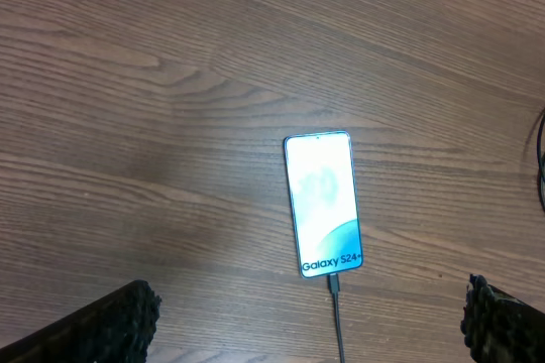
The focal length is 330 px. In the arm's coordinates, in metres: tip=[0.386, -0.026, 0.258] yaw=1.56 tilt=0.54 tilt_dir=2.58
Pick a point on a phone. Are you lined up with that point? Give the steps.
Phone: pixel (318, 151)
Going straight down, the gripper lands at: (238, 212)
Error right in the picture ≈ 0.084 m
Error up in the picture ≈ 0.066 m
Picture right, in the arm's axes = (cos(yaw), sin(yaw)) = (cos(1.56), sin(1.56)) = (0.011, 1.000)
Picture up, in the arm's axes = (-sin(yaw), cos(yaw)) = (-1.000, 0.011)
Move = error right * picture right + error up * picture up = 0.084 * (0.011, 1.000) + 0.066 * (-1.000, 0.011) = (-0.065, 0.085) m
New position = tip + move = (0.386, -0.026) + (-0.065, 0.085) = (0.321, 0.059) m
Length of the move = sqrt((-0.065)^2 + 0.085^2) = 0.107 m
Lined up (within 0.02 m)? 0.107 >= 0.02, so no
